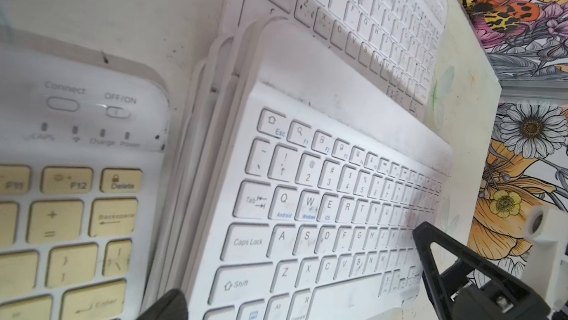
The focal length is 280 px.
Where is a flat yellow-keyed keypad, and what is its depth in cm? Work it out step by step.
Pixel: (35, 236)
Endpoints: (54, 200), (55, 241)
Apparent size = √((55 - 54)² + (241 - 200)²) = 41 px
Real size ≈ 1.5 cm
Depth = focal length · real size / apparent size = 280 · 1.5 / 41 = 10.2 cm
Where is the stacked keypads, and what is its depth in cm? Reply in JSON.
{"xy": [216, 81], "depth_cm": 12.0}
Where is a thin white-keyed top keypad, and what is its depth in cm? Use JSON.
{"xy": [324, 217], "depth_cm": 15.6}
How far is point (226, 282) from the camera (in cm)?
11.7
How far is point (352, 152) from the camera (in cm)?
16.4
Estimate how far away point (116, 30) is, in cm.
10.9
